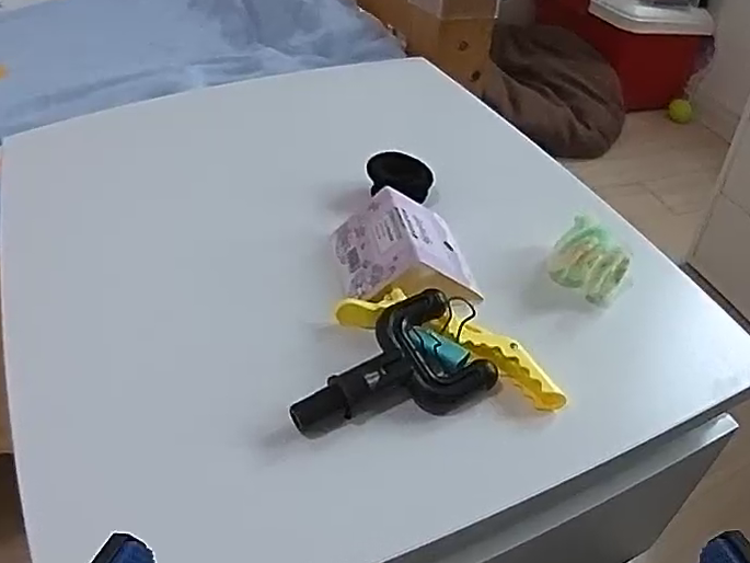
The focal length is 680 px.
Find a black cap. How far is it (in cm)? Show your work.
Pixel: (401, 172)
Edge pixels: (366, 168), (433, 182)
Apparent span = sqrt((433 - 366)^2 + (182 - 168)^2) = 68 px
Actual span ≈ 3.8 cm
Depth = focal length * actual span / apparent span = 680 * 3.8 / 68 = 38.0 cm
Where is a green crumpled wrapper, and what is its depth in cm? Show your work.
Pixel: (590, 260)
Edge pixels: (557, 240), (622, 285)
Apparent span = sqrt((622 - 557)^2 + (285 - 240)^2) = 79 px
Actual span ≈ 4.0 cm
Depth = focal length * actual span / apparent span = 680 * 4.0 / 79 = 34.4 cm
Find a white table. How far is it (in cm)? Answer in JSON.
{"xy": [158, 320], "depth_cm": 29.0}
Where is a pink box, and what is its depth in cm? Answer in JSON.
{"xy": [393, 254], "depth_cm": 30.5}
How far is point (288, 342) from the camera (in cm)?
29.0
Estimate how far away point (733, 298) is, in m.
1.132
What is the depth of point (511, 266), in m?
0.345
